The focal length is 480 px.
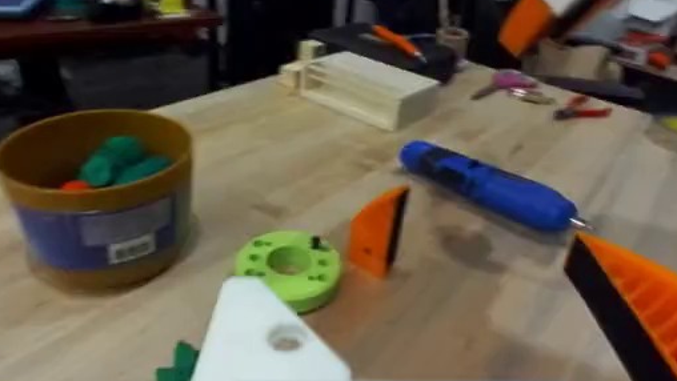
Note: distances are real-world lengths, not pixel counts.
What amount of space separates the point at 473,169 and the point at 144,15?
4.262 feet

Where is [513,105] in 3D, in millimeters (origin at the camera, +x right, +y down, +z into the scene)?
(299, -144, 830)

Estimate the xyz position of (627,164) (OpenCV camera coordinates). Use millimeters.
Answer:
(401, -36, 670)

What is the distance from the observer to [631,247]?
499 mm

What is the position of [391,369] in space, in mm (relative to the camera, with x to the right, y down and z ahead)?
(38, 128, 340)

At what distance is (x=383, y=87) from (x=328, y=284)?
0.401 m

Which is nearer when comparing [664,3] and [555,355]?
[555,355]

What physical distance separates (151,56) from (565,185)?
3.500 metres

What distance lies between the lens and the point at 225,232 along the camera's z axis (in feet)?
1.511

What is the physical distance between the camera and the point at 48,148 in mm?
411

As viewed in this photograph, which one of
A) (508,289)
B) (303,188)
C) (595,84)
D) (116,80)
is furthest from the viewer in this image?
(116,80)

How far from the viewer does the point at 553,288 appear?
43.1 centimetres

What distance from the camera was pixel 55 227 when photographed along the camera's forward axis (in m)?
0.336

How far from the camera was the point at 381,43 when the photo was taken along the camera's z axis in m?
0.860

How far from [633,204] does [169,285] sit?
52.7cm

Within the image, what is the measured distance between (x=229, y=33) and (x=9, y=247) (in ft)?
7.151

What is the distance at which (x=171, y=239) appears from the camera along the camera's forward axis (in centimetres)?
38.8

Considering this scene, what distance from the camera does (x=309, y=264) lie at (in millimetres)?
413

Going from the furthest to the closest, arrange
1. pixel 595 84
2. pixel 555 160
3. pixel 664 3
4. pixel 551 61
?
pixel 664 3 → pixel 551 61 → pixel 595 84 → pixel 555 160

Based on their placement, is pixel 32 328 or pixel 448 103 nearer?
pixel 32 328

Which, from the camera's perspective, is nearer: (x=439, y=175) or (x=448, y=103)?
(x=439, y=175)

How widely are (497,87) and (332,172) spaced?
1.560 ft

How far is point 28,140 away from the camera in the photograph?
1.289 feet
